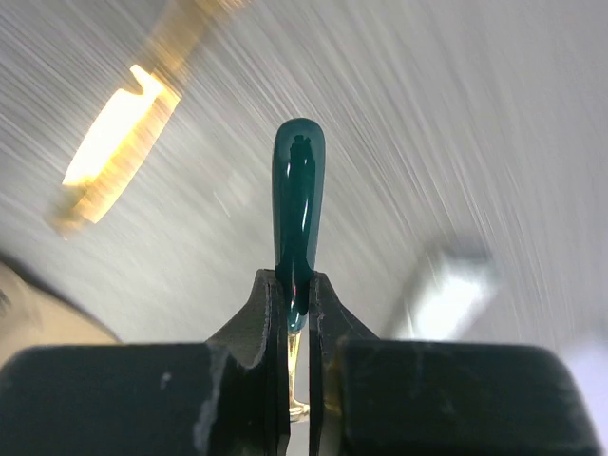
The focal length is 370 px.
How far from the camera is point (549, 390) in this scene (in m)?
0.031

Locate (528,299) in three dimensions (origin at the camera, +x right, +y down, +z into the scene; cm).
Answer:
(32.4, 10.1, 53.5)

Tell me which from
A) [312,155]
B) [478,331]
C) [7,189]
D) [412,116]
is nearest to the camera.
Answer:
[312,155]

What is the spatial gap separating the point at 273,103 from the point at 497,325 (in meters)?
0.488

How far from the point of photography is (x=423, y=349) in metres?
0.034

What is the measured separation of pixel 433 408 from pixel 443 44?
280mm

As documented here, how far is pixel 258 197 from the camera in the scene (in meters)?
0.272

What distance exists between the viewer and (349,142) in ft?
0.897

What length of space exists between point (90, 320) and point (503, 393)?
0.310 meters

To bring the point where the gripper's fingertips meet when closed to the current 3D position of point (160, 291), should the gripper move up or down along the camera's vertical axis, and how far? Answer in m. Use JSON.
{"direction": "down", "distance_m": 0.029}

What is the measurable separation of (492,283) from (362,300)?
0.636 feet

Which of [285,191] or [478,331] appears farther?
[478,331]

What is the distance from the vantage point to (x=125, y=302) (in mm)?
283

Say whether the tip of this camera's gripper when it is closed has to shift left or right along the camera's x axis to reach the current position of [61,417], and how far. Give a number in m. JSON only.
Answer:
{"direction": "left", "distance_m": 0.016}

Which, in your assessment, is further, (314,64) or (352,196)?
(352,196)

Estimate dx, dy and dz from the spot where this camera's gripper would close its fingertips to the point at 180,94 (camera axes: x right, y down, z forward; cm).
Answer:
(-6.8, -9.6, 6.3)

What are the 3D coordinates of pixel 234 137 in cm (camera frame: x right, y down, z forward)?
(-4.5, -5.9, 23.9)

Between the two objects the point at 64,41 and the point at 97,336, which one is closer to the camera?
the point at 64,41

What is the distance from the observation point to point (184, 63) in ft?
0.671

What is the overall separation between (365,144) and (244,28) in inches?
4.66

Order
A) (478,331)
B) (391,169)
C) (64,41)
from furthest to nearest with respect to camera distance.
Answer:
(478,331), (391,169), (64,41)

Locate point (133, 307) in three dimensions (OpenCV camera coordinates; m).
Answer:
(-0.133, 0.060, 0.288)

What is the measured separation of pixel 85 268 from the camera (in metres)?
0.254

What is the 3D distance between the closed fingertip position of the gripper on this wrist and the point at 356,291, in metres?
0.238

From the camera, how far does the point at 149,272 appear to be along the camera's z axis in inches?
10.81

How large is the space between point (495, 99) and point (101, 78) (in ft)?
0.932

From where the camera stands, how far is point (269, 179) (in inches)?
10.46
